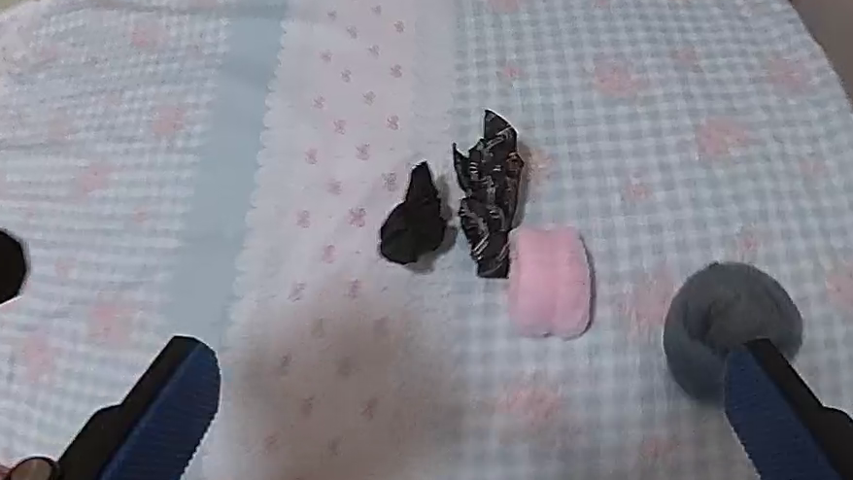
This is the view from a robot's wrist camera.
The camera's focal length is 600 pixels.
To reach the grey-blue sock ball, does the pink roll need to go left or right, judging by the image?
A. right
B. left
-> A
Is the 0.04 m finger gap wide enough to fit the pink roll?
A. Yes
B. No
-> B
